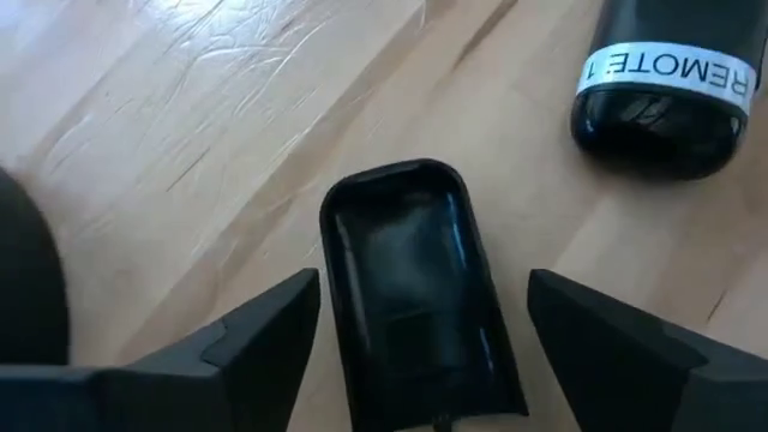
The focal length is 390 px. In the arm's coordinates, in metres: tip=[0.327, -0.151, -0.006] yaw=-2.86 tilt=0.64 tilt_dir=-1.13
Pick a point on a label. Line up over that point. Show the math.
Label: at (697, 70)
Going straight down, the gripper lands at: (422, 287)
Error right in the image ≈ 0.070 m
Error up in the image ≈ 0.049 m
Image right, in the arm's axes = (cos(yaw), sin(yaw)) = (cos(-2.86), sin(-2.86)) = (-0.961, -0.278)
Image up, in the arm's axes = (-sin(yaw), cos(yaw)) = (0.278, -0.961)
Move = error right × image right + error up × image up = 0.070 × (-0.961, -0.278) + 0.049 × (0.278, -0.961) = (-0.054, -0.067) m
Target = tip + move = (0.327, -0.151) + (-0.054, -0.067) = (0.273, -0.218) m
Length of the move = √((-0.054)² + (-0.067)²) = 0.086 m
Lined up to begin with (within 0.02 m)? 0.086 ≥ 0.02, so no
